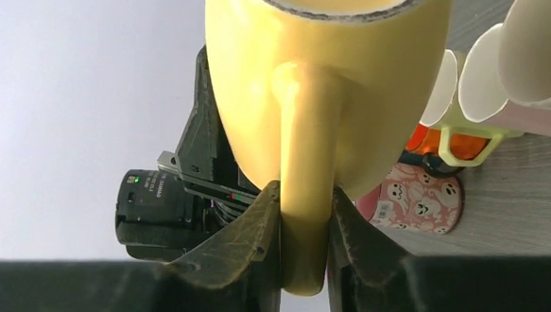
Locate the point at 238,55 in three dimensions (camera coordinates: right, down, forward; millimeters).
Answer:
(-9, -24, 99)

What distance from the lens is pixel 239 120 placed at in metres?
0.115

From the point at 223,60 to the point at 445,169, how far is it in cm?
44.2

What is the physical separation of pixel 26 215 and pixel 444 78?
735 mm

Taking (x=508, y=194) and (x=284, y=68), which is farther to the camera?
(x=508, y=194)

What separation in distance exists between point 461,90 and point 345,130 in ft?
0.970

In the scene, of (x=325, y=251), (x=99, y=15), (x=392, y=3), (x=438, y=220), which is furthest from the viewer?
(x=99, y=15)

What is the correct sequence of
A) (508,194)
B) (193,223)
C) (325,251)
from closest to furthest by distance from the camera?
(325,251) < (193,223) < (508,194)

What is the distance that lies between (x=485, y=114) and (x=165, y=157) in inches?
9.89

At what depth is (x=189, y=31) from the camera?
0.816 meters

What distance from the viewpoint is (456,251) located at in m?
0.504

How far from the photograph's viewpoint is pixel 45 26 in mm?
780

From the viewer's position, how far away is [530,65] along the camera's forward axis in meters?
0.260

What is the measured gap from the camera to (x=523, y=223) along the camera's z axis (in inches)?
15.72

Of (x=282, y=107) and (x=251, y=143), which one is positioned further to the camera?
(x=251, y=143)

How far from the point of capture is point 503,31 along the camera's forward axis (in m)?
0.270

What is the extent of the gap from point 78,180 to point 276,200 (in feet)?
2.471

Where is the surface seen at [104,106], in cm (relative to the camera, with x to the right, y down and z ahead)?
(-31.7, -9.3, 78.9)

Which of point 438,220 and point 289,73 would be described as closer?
point 289,73

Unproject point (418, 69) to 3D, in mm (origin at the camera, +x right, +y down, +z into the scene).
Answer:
(36, -22, 99)

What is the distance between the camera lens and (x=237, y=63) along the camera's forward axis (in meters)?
0.101

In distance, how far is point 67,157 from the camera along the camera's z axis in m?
0.778

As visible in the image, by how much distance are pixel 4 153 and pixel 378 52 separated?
83.9cm
